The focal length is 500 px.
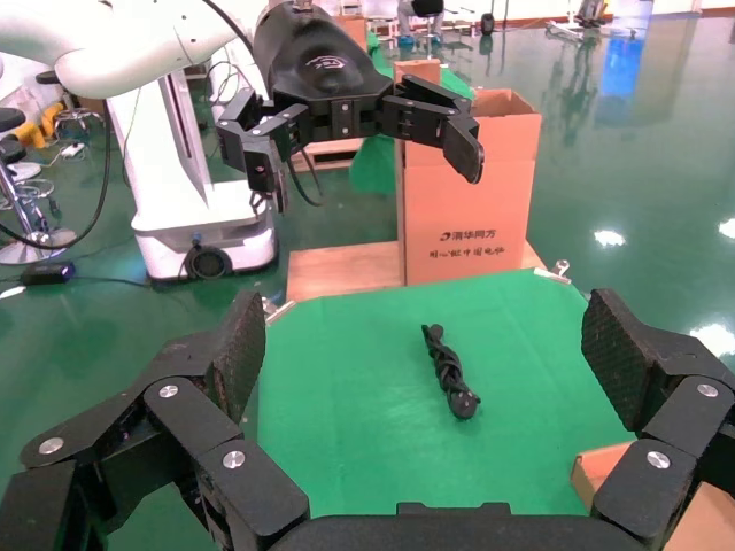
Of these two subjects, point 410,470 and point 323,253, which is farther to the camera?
point 323,253

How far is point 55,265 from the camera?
8.699 ft

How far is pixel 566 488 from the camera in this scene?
1.996ft

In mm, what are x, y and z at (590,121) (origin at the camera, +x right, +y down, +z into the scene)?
(1686, -1167, 3691)

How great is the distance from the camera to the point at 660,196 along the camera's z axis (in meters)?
2.664

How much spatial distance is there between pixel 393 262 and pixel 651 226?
51.51 inches

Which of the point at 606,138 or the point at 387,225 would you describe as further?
the point at 606,138

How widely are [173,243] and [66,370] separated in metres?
0.685

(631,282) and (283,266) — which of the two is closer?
(631,282)

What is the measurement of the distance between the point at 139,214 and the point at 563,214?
2.083 m

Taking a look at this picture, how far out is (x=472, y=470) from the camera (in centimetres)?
64.4

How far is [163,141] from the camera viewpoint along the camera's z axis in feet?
7.199

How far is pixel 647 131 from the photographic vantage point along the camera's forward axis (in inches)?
135.51

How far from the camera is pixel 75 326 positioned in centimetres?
229.9

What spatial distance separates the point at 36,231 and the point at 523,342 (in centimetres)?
312.4

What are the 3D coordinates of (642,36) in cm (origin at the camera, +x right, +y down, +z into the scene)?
(317.6, -276.8, 560.1)

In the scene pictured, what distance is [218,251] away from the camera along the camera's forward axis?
2394 millimetres

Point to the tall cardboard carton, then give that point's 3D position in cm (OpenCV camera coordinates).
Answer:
[467,196], at (32.9, -25.7, 162.5)
